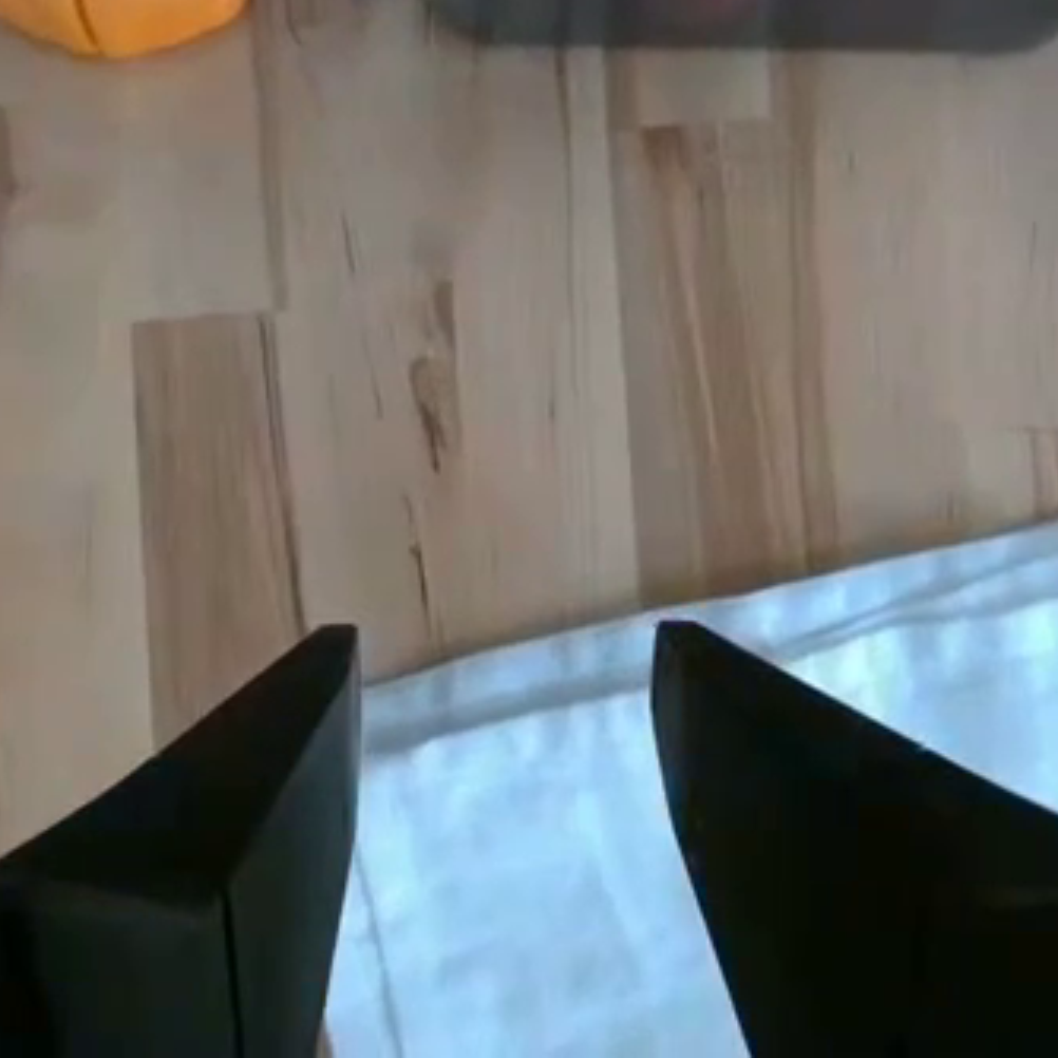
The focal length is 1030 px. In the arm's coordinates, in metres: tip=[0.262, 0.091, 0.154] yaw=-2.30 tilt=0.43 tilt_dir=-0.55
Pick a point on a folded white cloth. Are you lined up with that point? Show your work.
Folded white cloth: at (999, 698)
Where the gripper would land: (513, 599)
Error right in the image: about 0.120 m
Error up in the image: about -0.024 m
Image right, in the arm's axes = (cos(yaw), sin(yaw)) = (cos(-2.30), sin(-2.30)) = (-0.666, -0.746)
Image up, in the arm's axes = (-sin(yaw), cos(yaw)) = (0.746, -0.666)
Move = error right * image right + error up * image up = 0.120 * (-0.666, -0.746) + (-0.024) * (0.746, -0.666) = (-0.098, -0.074) m
New position = tip + move = (0.262, 0.091) + (-0.098, -0.074) = (0.164, 0.017) m
Distance to move = sqrt((-0.098)^2 + (-0.074)^2) = 0.123 m
Lined up (within 0.02 m)? 0.123 >= 0.02, so no
